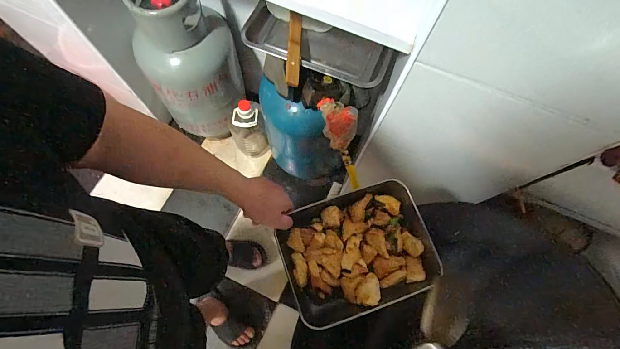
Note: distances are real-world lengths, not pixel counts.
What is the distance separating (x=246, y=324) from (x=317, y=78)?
2.933 feet

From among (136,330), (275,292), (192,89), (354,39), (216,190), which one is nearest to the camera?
(136,330)

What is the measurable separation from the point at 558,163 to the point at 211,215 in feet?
3.67

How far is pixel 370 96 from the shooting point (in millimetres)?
846

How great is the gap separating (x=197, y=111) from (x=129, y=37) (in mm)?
306

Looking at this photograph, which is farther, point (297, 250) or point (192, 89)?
point (192, 89)

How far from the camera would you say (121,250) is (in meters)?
0.29

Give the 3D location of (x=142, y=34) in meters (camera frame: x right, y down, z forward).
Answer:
(-0.469, -0.393, 0.912)

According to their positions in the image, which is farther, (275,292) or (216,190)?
(275,292)

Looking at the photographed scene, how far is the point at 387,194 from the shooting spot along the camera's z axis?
0.61m

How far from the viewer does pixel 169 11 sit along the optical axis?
2.740 ft

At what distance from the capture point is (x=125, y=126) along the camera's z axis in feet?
1.26

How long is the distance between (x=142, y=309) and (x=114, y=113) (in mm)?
220

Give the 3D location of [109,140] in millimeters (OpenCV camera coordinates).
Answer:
(-231, -39, 375)

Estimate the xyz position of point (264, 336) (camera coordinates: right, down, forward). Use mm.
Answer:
(-166, 589, 1184)

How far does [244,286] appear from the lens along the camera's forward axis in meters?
1.23

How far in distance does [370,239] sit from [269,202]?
195 mm

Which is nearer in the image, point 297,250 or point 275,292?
point 297,250

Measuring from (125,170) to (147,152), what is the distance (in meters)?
0.04

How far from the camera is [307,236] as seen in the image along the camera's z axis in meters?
0.59

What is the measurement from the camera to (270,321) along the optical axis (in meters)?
1.19

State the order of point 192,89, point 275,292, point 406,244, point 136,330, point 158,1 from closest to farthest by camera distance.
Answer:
1. point 136,330
2. point 406,244
3. point 158,1
4. point 192,89
5. point 275,292

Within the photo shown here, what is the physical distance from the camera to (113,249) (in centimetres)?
27.6
